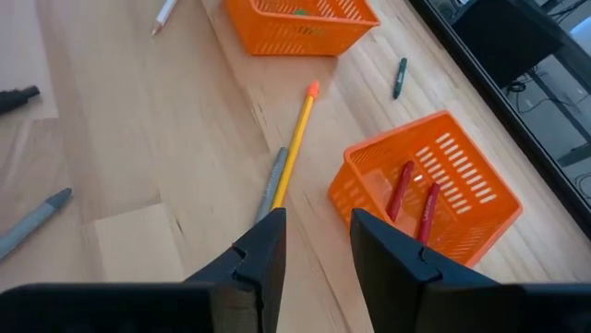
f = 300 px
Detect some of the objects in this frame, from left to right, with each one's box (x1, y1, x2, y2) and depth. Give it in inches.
gray marker: [0, 188, 72, 260], 6.6 in
orange plastic basket: [225, 0, 380, 56], 10.4 in
gray marker: [255, 147, 288, 224], 8.9 in
yellow pencil: [271, 80, 320, 210], 12.0 in
orange plastic basket: [329, 111, 522, 266], 11.4 in
red marker: [386, 161, 415, 222], 10.8 in
green object: [393, 57, 407, 99], 15.9 in
red marker: [416, 183, 440, 244], 10.9 in

